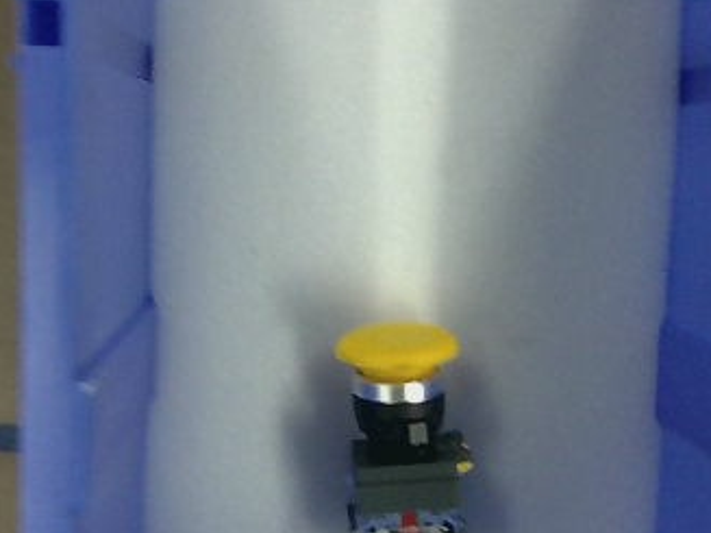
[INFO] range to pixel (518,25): 33.2 cm
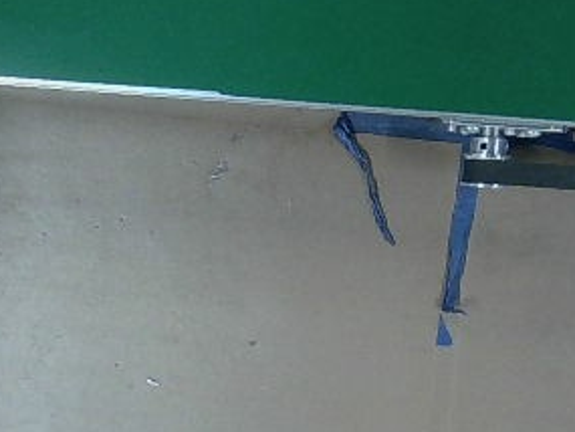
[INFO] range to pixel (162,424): 45.8 cm
